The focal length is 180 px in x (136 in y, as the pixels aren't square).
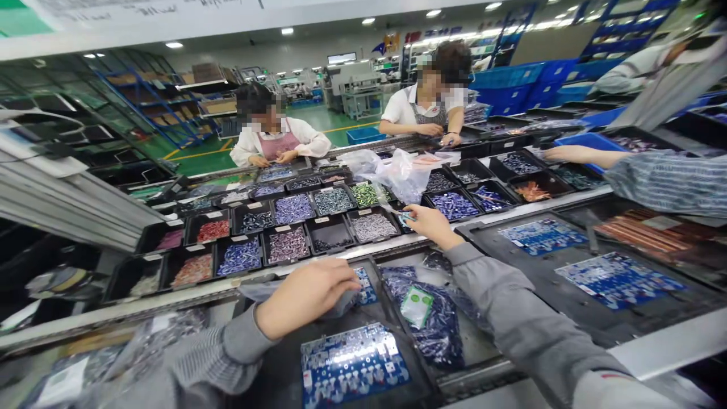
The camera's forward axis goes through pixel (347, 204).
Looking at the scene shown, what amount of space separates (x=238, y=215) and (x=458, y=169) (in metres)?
0.839

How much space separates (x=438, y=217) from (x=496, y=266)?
0.148m

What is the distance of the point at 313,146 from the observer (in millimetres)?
985

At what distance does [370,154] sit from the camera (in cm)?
66.0

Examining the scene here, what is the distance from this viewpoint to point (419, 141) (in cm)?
116.0

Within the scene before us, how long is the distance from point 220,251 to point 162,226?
26.8cm

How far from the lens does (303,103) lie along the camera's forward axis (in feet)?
25.104

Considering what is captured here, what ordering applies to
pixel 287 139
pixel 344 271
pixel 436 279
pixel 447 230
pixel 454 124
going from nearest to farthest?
pixel 344 271, pixel 447 230, pixel 436 279, pixel 454 124, pixel 287 139

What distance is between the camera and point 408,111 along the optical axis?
1.058m

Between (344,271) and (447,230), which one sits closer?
(344,271)

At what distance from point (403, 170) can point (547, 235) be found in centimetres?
43.7

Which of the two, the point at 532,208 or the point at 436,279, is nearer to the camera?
the point at 436,279

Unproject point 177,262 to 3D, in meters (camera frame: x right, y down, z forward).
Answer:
(-0.459, 0.208, 0.486)

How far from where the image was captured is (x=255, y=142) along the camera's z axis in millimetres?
1072

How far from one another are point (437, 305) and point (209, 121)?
6922 mm

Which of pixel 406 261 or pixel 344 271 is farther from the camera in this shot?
pixel 406 261

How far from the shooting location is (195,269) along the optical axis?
0.479 m

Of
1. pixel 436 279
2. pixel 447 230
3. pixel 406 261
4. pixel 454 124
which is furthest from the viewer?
pixel 454 124

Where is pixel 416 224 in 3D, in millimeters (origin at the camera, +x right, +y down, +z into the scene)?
(153, 60, 404)

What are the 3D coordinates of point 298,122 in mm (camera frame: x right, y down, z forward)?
(-291, -638, 1062)

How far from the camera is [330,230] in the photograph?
563 millimetres

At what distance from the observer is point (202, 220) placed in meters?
0.562

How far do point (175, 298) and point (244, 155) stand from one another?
0.930m
